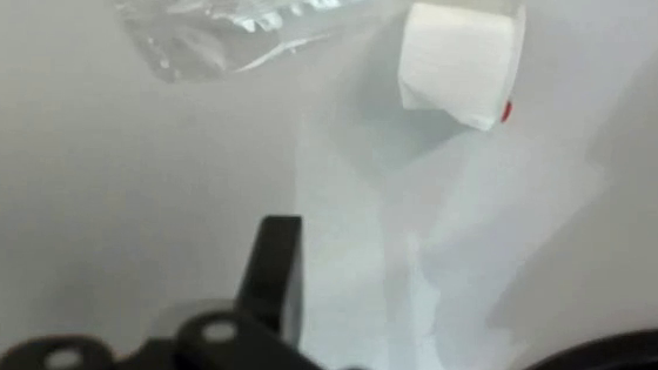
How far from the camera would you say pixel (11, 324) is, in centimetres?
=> Around 30.7 centimetres.
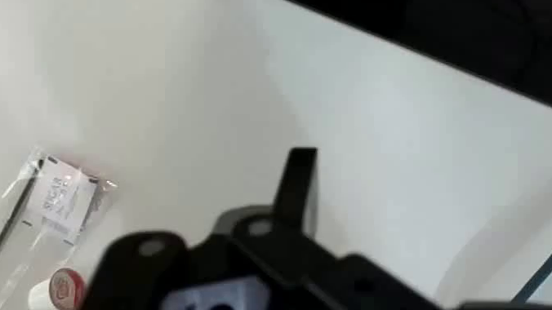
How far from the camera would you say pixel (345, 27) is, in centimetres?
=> Around 43.7 centimetres.
